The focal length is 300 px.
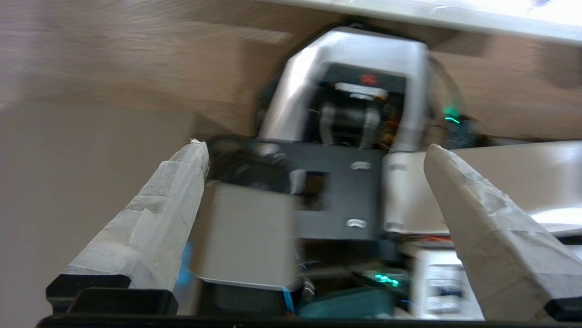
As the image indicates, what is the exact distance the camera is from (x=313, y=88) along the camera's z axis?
0.799 meters

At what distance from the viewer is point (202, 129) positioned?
42.15 inches

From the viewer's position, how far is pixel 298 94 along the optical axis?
795 mm
